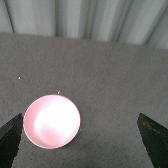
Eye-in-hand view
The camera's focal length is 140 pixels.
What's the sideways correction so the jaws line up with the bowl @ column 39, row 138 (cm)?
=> 7.0 cm left to line up with the bowl @ column 39, row 138.
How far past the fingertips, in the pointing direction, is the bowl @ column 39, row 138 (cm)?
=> Approximately 13.3 cm.
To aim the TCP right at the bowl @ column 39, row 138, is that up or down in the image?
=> I'd say down.
